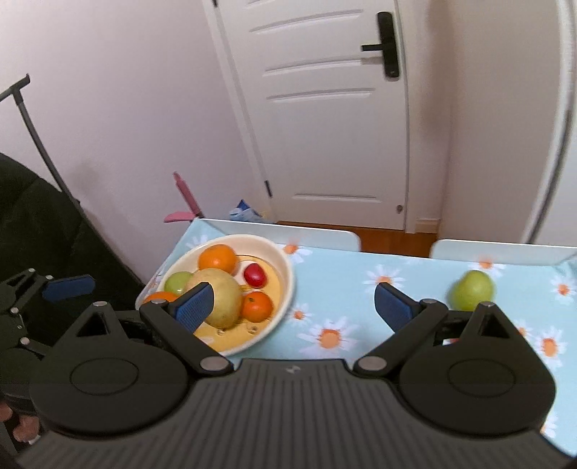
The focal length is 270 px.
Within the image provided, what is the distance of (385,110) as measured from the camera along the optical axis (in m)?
1.02

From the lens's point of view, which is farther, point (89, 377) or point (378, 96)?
point (378, 96)

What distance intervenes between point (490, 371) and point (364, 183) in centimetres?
131.6

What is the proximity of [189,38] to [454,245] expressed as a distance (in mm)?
1186

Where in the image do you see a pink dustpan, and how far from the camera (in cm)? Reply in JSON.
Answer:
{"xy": [180, 215], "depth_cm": 63.3}

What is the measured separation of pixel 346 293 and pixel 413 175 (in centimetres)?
103.0

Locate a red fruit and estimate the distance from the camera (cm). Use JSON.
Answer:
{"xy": [254, 275], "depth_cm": 34.7}

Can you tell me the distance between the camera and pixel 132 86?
700mm

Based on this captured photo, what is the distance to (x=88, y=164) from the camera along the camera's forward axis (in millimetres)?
604

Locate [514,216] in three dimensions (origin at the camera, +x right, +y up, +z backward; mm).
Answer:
(408, 10, -365)

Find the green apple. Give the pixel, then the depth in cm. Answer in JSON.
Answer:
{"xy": [472, 291], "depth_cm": 23.8}

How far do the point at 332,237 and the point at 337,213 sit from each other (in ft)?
3.73

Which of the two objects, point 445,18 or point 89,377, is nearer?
point 89,377

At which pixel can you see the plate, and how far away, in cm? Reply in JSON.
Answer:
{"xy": [287, 285], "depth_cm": 32.1}

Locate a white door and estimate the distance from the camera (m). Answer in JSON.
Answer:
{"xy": [325, 108], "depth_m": 1.114}

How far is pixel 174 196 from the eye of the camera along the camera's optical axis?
967 millimetres

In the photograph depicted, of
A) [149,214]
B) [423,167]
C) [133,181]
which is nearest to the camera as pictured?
[133,181]

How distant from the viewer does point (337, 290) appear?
1.106ft

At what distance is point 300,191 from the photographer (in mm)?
1477

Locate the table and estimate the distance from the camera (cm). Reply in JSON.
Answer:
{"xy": [343, 281], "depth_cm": 34.5}

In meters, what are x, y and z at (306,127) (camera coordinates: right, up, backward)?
(0.071, 0.439, -1.209)

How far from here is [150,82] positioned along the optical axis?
767mm

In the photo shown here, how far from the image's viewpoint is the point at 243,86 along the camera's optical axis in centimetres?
116.2
